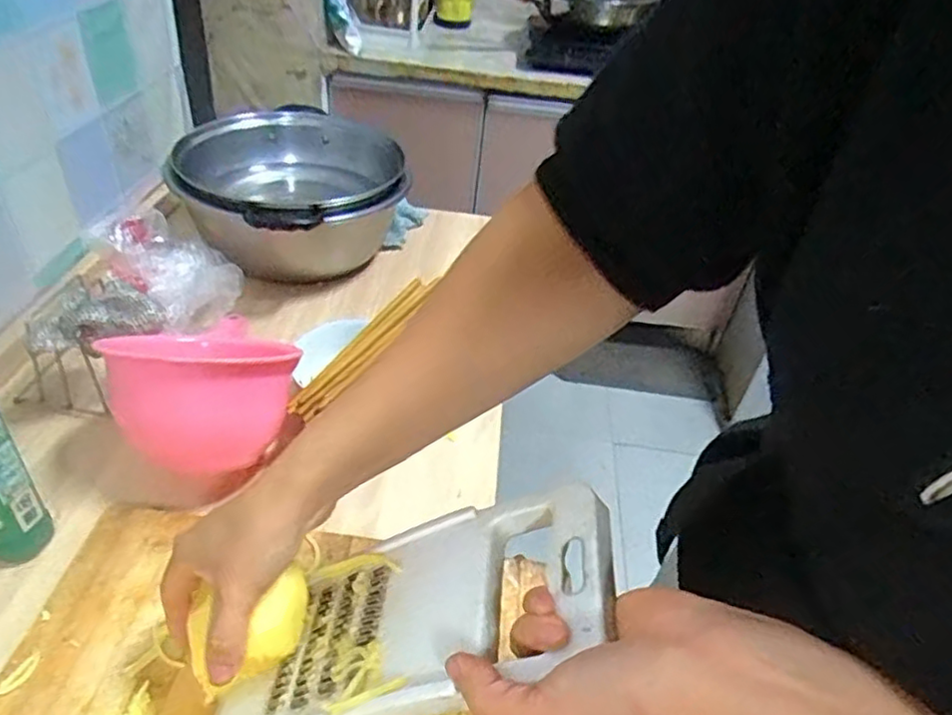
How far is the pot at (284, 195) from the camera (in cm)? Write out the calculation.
Endpoints: (162, 175), (408, 175)
Real size ≈ 30.1 cm
Size in the image = 408 − 162 = 246 px
Focal length ≈ 670 px
Depth = focal length × real size ÷ size in the image = 670 × 30.1 ÷ 246 = 82.0 cm
